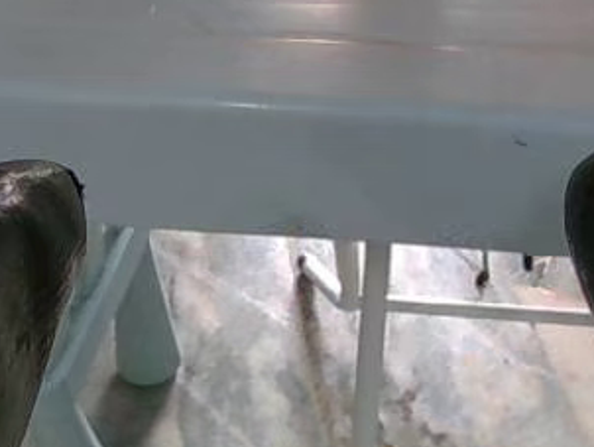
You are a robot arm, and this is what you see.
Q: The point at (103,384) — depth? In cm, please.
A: around 107.1 cm
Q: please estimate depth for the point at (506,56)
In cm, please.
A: around 19.9 cm
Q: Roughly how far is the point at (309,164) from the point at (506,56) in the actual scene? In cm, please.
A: around 5.8 cm
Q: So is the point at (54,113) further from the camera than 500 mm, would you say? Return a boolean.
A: false
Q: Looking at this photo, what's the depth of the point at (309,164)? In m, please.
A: around 0.186 m
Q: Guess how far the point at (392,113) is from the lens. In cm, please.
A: around 18.0 cm
